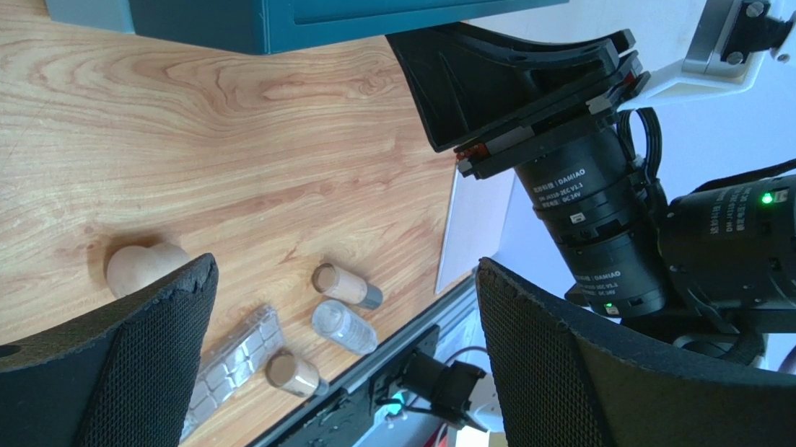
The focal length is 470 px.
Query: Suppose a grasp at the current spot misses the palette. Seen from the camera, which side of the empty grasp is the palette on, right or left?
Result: left
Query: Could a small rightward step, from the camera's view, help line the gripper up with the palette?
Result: no
